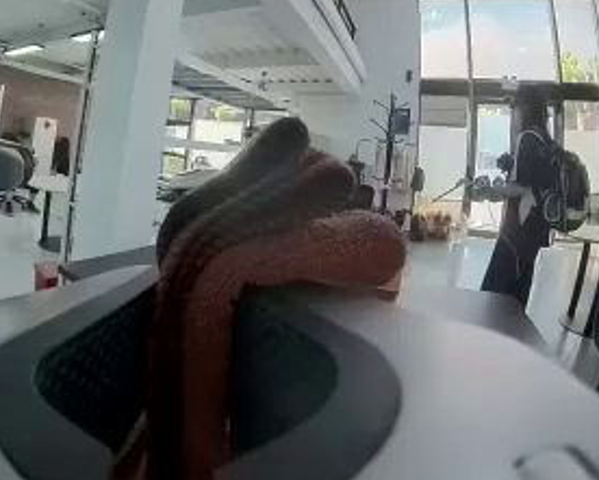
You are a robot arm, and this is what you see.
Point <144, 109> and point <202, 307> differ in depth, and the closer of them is point <202, 307>.
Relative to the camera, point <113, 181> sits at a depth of 1.10 m.
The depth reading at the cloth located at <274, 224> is 0.09 m.
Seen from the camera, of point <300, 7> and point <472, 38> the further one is point <472, 38>.
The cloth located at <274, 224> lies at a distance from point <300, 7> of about 3.00 m.
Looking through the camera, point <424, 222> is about 5.72 m away.
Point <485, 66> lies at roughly 5.13 m from the camera.
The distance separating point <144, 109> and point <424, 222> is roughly 5.35 m.
